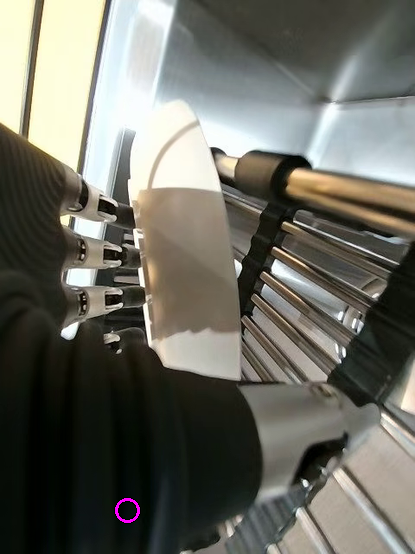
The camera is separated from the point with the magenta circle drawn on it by 4 cm.
